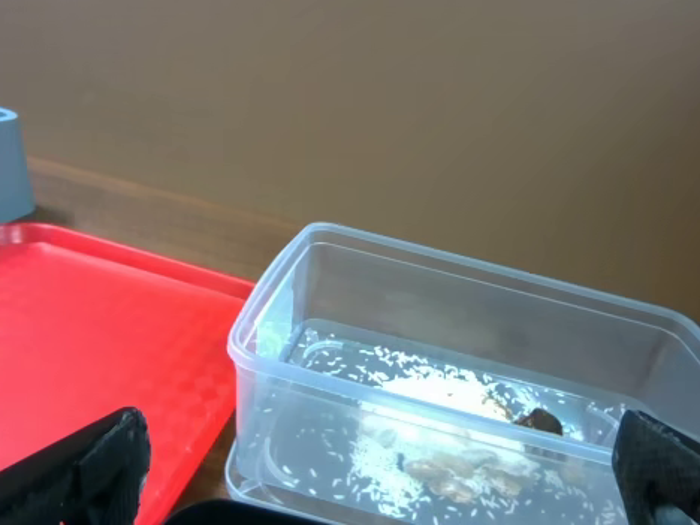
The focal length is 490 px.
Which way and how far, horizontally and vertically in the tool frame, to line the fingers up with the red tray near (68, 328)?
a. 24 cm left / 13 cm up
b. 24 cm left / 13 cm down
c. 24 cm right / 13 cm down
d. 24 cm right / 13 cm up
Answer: b
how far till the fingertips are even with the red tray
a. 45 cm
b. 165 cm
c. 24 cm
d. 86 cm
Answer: c
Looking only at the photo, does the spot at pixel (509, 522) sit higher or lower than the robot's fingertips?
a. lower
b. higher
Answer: a
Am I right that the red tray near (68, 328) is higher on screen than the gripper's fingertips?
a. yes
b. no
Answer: a
